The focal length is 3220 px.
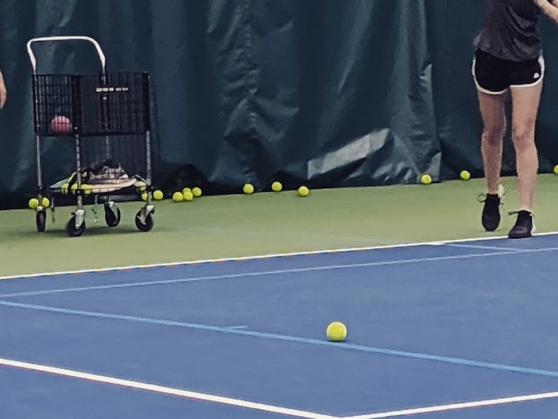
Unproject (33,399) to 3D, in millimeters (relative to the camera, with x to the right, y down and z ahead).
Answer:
(-680, 526, 8915)

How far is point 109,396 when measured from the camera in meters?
8.94

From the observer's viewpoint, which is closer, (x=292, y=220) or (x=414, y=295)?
(x=414, y=295)

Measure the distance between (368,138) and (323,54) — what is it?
0.68 metres

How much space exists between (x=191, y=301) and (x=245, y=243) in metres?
3.79

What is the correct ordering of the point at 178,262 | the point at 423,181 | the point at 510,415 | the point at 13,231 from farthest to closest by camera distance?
the point at 423,181 → the point at 13,231 → the point at 178,262 → the point at 510,415

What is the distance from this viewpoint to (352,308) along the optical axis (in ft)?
38.9

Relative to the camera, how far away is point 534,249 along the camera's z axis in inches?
586

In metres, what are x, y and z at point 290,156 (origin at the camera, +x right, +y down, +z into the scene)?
(0.08, -0.35, 21.41)

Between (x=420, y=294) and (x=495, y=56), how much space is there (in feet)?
10.8

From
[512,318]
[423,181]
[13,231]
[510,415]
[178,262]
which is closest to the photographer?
[510,415]

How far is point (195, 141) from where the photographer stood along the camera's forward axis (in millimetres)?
20835

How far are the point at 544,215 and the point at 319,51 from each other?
12.6 feet

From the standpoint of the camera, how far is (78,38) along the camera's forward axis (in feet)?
59.2

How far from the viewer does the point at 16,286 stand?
13426 millimetres

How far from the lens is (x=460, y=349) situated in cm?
1014

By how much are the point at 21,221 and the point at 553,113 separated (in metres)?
5.64

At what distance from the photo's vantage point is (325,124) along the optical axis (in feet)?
70.7

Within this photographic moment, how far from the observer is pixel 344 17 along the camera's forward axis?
2158 cm

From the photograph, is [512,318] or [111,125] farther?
[111,125]

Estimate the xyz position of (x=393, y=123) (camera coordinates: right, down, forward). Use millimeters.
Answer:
(774, -582, 21851)

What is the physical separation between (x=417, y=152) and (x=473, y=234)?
5.78 meters
